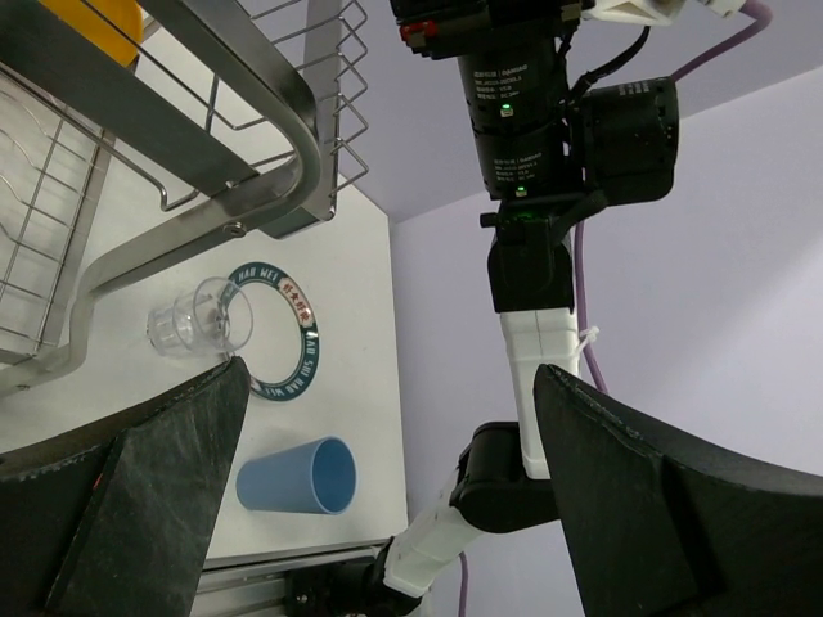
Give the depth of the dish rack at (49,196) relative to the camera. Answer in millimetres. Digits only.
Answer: 496
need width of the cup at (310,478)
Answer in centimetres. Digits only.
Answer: 7.1
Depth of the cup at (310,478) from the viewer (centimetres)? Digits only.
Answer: 54.5
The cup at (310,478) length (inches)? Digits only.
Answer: 5.7
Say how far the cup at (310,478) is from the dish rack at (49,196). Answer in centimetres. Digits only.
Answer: 39.2
